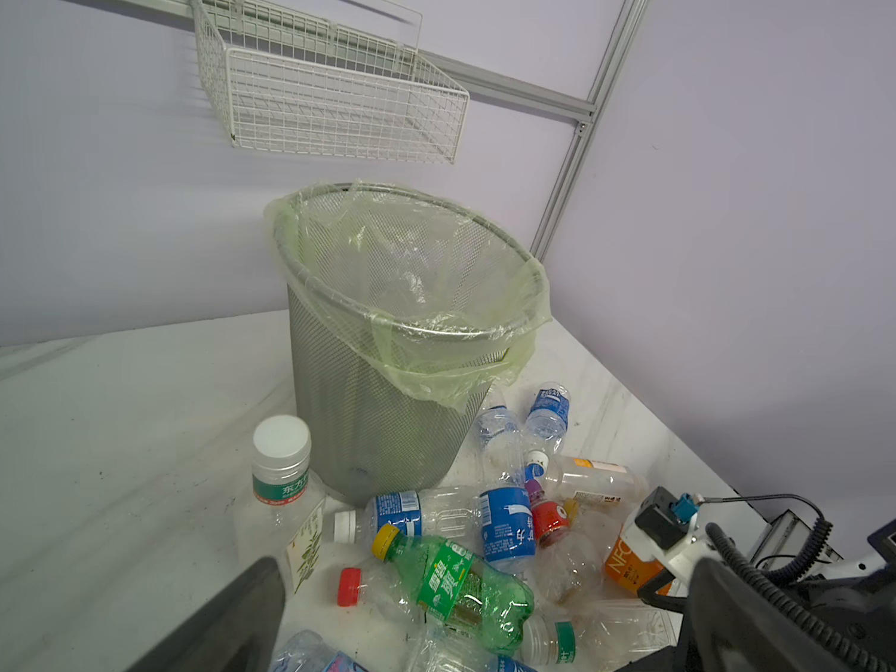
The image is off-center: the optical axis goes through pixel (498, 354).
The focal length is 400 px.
> What move, in m along the camera axes (x right, y down, z forward), would bring the gripper's fingertips exactly to the green bottle?
-0.021, 0.155, 0.275
